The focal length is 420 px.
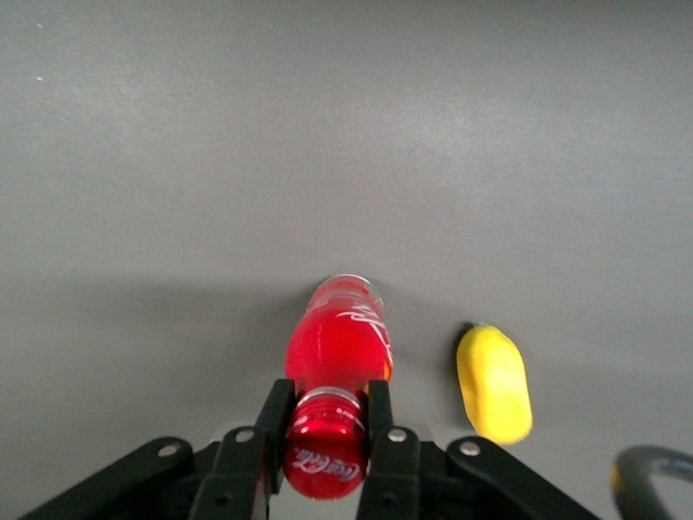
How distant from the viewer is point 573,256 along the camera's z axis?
0.317 m

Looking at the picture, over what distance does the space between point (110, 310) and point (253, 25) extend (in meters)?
0.237

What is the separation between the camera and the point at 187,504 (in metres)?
0.077

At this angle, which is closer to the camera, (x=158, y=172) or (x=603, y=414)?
(x=158, y=172)

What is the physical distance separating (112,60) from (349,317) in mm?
262

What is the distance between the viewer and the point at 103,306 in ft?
1.046

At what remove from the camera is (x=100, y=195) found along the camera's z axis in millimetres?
308

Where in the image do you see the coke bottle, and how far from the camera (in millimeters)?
(337,335), 175 millimeters

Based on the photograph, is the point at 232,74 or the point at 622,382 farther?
the point at 622,382

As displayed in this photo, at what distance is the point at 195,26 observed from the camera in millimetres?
293

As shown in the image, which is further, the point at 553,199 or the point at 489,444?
the point at 553,199

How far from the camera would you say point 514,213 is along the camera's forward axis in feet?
1.025

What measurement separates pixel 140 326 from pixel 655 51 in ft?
1.422

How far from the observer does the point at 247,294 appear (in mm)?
318

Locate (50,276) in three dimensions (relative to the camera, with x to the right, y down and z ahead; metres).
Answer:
(-0.230, 0.013, 0.315)

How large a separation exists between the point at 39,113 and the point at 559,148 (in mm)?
380

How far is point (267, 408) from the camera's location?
127 millimetres

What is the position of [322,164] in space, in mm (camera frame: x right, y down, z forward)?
(-22, -71, 306)
